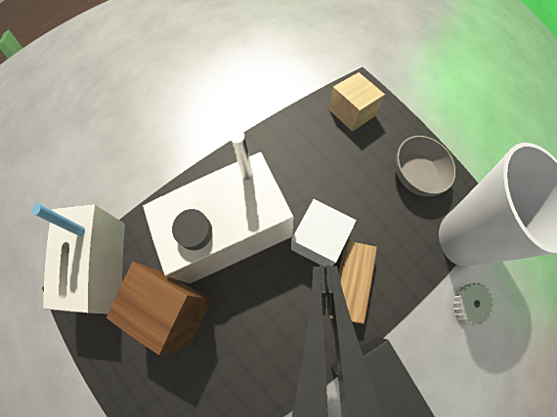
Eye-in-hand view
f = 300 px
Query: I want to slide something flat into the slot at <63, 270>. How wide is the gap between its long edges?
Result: 1 centimetre.
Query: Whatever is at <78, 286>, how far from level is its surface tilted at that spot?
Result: 0 deg.
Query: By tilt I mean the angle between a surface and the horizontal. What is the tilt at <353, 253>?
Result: 0 deg.
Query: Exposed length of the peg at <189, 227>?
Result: 1 centimetre.
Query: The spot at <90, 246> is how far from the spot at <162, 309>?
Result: 8 centimetres.
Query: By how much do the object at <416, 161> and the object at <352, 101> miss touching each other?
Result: 4 centimetres.
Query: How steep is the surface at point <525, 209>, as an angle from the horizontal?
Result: 84 deg.
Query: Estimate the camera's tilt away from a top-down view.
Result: 20 deg.
